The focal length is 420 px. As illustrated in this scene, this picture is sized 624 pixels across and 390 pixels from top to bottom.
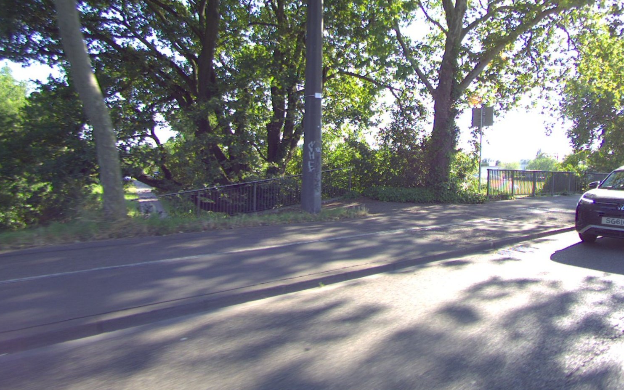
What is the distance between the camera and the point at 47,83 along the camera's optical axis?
1879 centimetres

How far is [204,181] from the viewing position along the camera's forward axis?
13.7 m

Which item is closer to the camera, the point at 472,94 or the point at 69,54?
the point at 69,54

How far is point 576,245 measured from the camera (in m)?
8.19

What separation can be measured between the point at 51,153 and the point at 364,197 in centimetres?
1024

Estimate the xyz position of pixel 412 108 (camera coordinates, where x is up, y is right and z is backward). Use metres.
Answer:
(4.01, 4.86, -19.93)

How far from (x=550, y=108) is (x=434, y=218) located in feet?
46.3

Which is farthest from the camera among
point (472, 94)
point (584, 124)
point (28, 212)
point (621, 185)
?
point (584, 124)

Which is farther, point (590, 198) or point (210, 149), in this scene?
point (210, 149)

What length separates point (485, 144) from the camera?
60.9 feet

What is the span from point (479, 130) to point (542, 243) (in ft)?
39.8

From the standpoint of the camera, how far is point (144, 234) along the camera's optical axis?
7138mm

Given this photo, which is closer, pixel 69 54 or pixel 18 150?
pixel 69 54

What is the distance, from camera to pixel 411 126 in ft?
67.8

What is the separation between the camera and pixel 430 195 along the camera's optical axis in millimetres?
14416

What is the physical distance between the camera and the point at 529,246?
8.18m

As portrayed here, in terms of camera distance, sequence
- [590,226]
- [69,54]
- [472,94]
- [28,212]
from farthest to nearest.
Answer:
[472,94] → [28,212] → [590,226] → [69,54]

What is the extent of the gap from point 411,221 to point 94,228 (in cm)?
655

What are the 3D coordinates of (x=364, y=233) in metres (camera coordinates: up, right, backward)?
(-0.71, 1.02, -8.09)

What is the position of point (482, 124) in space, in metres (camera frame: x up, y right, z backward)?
(3.03, 7.64, -18.46)

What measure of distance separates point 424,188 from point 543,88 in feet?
35.2

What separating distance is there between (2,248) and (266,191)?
1105cm

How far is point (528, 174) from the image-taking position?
18.8 metres
